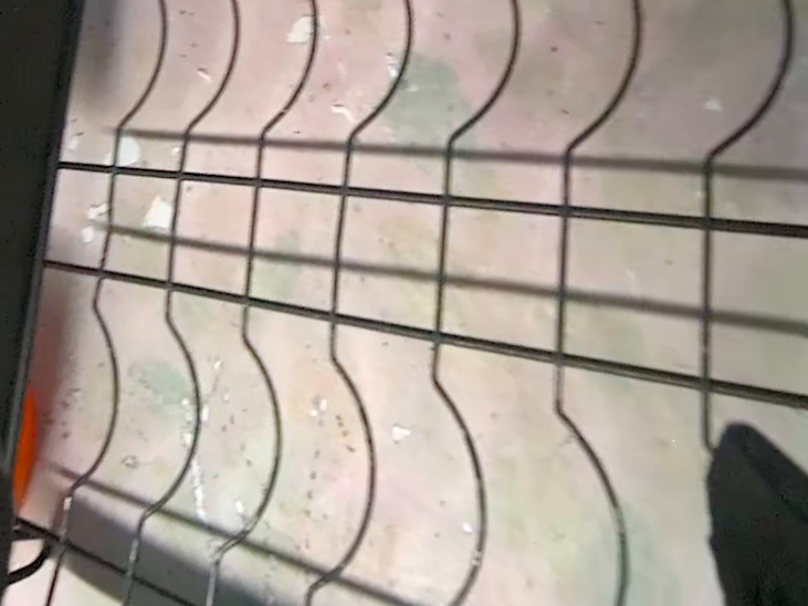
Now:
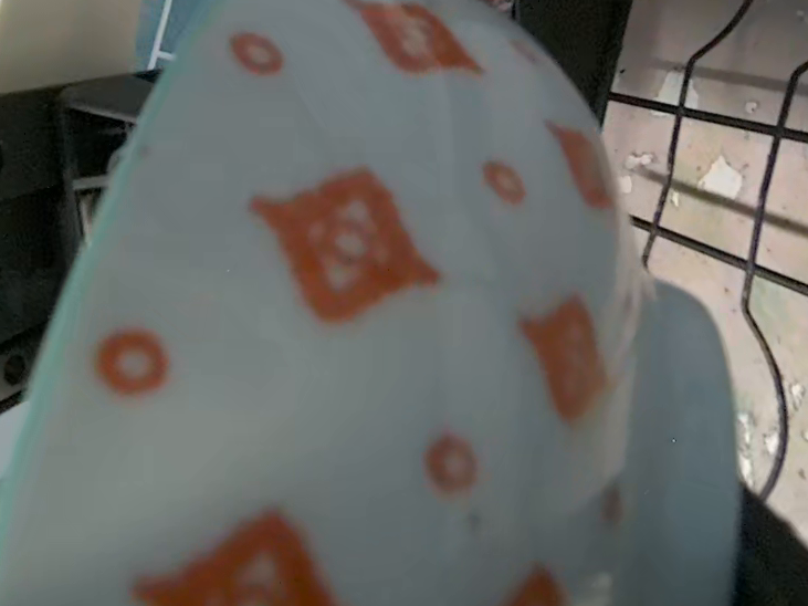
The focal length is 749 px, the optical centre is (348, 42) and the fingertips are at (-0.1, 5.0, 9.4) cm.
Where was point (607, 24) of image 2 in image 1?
[51, 100]
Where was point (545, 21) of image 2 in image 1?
out of view
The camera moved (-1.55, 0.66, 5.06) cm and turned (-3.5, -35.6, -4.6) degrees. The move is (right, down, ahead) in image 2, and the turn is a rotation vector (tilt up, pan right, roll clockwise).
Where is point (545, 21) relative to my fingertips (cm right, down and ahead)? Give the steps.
In image 1: out of view, so can't triangulate
Depth by eye ≈ 25.4 cm
Right of the camera = (x - centre x) * depth / focal length = (545 - 348) * 25.4 / 749 = 6.7 cm
Down from the camera = (y - centre y) * depth / focal length = (21 - 42) * 25.4 / 749 = -0.7 cm
Offset = (right, down, depth) - fingertips = (6.7, -0.7, 25.4) - (-0.1, 5.0, 9.4) = (6.8, -5.7, 16.0) cm
Is that point where the fingertips would close? no
